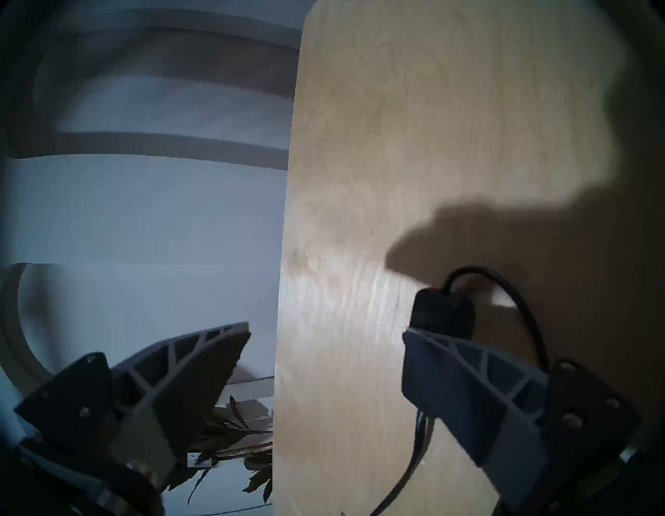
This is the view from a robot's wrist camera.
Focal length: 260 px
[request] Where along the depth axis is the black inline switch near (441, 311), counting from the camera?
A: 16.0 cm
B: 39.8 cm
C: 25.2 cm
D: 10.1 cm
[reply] D
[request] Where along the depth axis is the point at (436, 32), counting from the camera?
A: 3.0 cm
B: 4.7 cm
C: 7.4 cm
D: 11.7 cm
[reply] D
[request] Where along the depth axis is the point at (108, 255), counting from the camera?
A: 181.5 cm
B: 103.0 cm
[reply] B
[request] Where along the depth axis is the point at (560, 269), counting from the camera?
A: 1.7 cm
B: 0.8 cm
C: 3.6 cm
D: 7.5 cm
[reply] D
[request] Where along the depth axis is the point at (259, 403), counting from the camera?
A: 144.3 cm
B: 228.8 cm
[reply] A
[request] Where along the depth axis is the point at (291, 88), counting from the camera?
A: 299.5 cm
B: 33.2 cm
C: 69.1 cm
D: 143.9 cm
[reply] D
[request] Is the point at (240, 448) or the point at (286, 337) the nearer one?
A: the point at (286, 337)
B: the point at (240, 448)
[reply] A
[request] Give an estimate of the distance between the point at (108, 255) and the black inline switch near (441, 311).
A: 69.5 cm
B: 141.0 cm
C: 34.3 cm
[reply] B
